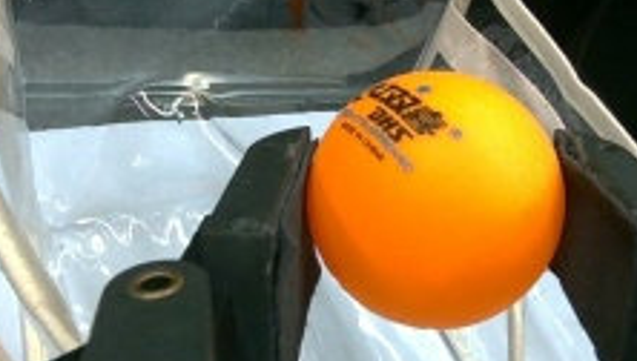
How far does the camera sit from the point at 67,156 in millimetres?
405

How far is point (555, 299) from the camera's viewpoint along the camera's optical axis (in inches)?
17.08

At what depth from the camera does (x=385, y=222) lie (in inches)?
2.88

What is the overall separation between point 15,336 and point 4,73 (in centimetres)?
15.6

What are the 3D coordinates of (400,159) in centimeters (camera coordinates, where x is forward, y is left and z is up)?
(7.3, -1.0, 0.3)

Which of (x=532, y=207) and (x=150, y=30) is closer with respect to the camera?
(x=532, y=207)

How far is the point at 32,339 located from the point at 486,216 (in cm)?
31.5

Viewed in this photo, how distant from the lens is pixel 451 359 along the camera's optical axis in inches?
15.18

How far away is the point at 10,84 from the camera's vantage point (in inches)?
9.93

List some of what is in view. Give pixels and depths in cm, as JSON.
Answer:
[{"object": "orange ball", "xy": [434, 196], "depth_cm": 7.1}]

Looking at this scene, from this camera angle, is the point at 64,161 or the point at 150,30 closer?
the point at 150,30

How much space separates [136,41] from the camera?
0.328 meters

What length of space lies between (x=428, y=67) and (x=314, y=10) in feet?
0.239

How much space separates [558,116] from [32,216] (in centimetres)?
28.1

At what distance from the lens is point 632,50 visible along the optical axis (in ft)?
4.553

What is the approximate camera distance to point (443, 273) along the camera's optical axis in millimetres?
73

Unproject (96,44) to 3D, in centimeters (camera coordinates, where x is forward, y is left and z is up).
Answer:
(31.8, 11.0, 6.8)

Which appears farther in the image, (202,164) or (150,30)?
(202,164)
